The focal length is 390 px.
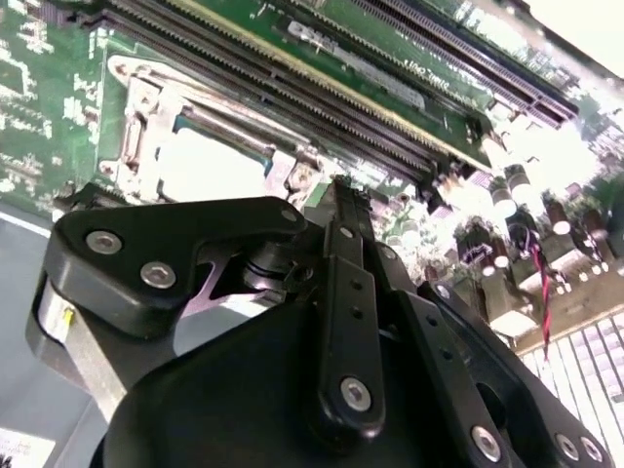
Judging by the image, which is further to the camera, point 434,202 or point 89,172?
point 89,172

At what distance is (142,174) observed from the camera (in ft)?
0.578

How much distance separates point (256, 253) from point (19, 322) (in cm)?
15.7

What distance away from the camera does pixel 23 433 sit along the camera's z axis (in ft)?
0.538

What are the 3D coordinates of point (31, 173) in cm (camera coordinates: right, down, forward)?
(-14.3, -3.0, 19.6)

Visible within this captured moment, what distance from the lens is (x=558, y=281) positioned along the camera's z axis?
172 millimetres

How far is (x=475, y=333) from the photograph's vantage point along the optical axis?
10.4 centimetres

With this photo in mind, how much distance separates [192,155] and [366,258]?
8.9 cm

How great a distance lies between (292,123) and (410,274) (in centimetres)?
10.4

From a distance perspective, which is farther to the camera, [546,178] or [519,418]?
[546,178]

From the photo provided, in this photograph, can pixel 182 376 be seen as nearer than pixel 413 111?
Yes

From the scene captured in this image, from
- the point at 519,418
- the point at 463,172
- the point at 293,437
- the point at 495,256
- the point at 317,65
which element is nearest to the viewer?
the point at 293,437

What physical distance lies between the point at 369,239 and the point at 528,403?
2.44 inches

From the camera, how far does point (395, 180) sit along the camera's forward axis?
0.166 meters

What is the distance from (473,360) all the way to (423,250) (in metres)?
0.095

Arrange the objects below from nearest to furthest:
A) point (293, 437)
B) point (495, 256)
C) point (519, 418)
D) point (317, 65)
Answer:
point (293, 437), point (519, 418), point (317, 65), point (495, 256)

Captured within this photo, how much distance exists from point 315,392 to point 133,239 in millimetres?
47

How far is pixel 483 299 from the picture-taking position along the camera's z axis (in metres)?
0.192

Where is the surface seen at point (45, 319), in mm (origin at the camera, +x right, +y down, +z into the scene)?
(-53, 18, 77)

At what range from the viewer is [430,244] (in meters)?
0.189

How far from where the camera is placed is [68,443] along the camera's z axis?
16.9 cm

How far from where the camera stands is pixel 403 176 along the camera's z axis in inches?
6.27

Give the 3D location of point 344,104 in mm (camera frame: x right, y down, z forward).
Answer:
(12, -46, 141)
